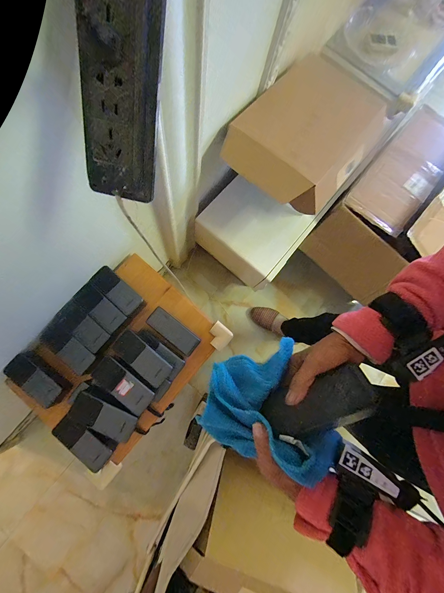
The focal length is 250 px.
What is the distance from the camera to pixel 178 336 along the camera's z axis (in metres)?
0.567

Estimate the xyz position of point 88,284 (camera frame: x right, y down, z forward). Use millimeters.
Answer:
(-313, -27, 551)

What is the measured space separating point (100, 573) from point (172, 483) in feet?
1.389

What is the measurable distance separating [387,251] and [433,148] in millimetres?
451

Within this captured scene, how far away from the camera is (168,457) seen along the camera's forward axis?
959 millimetres

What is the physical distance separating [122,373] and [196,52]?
55.2 centimetres

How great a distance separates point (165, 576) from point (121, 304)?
58.5cm

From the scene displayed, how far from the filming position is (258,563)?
543mm

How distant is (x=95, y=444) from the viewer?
51.3 centimetres

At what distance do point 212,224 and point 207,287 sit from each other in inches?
11.91

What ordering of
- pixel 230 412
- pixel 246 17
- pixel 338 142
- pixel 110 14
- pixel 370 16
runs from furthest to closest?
pixel 370 16 > pixel 338 142 > pixel 246 17 > pixel 230 412 > pixel 110 14

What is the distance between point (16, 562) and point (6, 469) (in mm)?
312

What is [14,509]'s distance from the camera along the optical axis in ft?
2.924

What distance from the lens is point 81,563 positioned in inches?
35.45

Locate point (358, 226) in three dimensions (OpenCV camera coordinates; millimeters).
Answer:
(444, -229, 836)

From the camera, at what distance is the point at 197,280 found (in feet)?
3.495

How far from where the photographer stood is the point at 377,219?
839 millimetres

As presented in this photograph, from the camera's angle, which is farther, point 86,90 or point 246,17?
point 246,17

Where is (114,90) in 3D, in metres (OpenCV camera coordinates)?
(-0.098, -0.185, 0.215)

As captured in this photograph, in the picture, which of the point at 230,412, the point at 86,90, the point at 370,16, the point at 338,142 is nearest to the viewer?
the point at 86,90

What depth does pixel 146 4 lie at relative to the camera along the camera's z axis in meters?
0.197

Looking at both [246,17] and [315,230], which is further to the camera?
[315,230]
